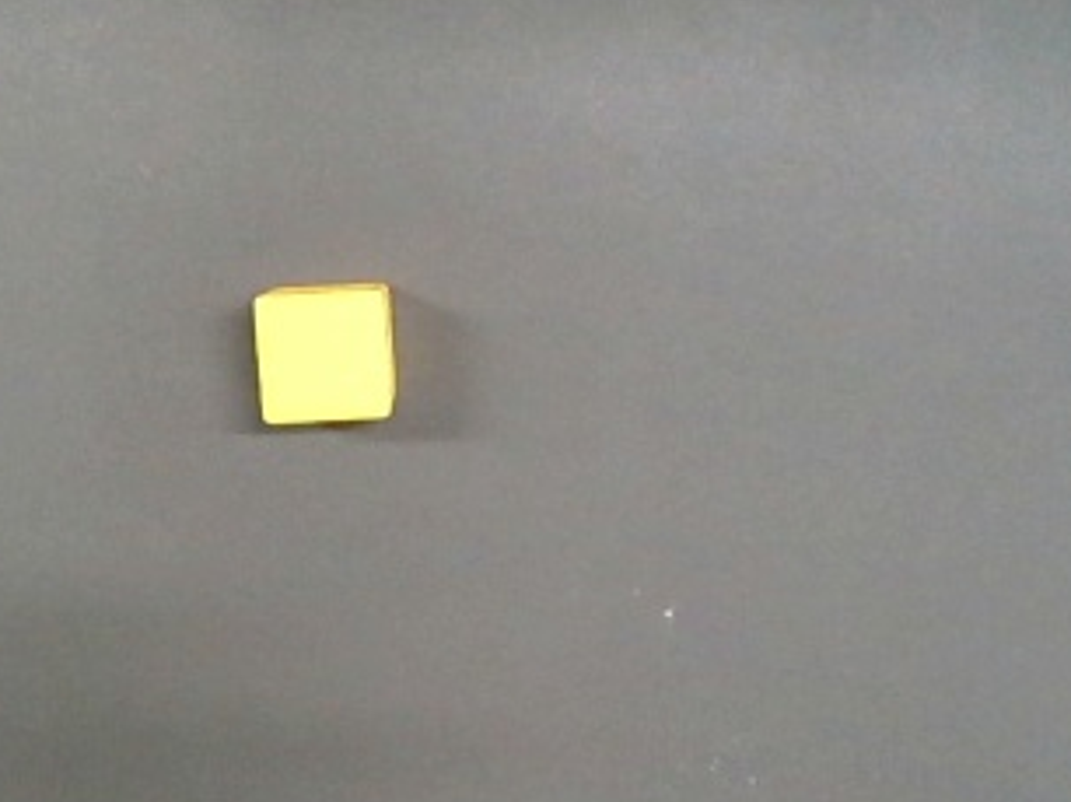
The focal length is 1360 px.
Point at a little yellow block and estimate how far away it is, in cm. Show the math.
Location: (320, 334)
Edges: (320, 285), (329, 421)
Size in pixels = √((329 - 320)² + (421 - 285)²) = 136 px
True size ≈ 5.1 cm
Depth = focal length · true size / size in pixels = 1360 · 5.1 / 136 = 51.0 cm
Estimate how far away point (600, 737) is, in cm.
59.3
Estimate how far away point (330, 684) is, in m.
0.59
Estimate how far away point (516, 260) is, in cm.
56.1
